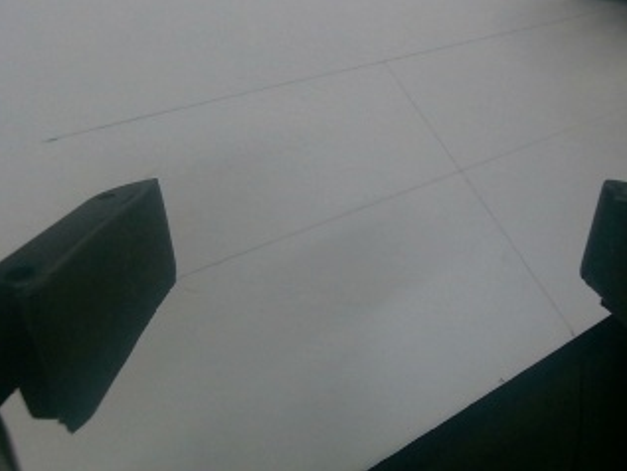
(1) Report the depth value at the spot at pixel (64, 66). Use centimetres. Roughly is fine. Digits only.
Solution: 24
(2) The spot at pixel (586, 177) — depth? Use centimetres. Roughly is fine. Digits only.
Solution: 26
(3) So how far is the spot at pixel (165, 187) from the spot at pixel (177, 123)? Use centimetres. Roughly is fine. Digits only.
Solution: 4
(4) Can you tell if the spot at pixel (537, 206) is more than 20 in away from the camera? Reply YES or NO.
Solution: NO
